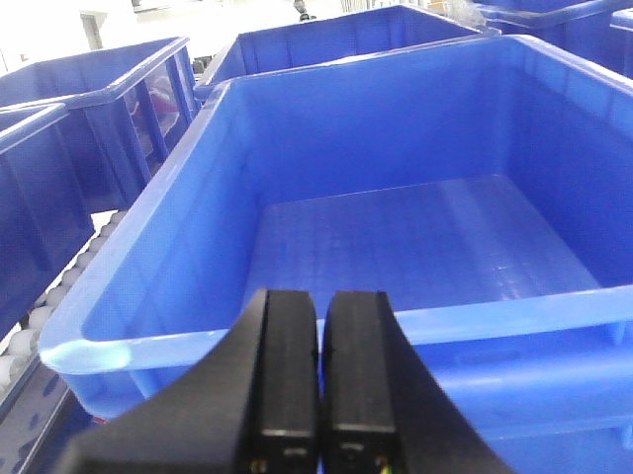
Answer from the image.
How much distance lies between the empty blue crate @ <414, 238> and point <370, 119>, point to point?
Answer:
5.9 inches
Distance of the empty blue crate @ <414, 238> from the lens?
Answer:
19.3 inches
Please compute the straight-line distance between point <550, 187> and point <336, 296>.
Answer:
16.3 inches
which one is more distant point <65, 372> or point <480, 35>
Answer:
point <480, 35>
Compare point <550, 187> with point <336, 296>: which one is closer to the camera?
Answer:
point <336, 296>
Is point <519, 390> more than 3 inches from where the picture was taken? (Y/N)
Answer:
Y
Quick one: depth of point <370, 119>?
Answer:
21.7 inches
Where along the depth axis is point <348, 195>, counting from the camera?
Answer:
23.4 inches
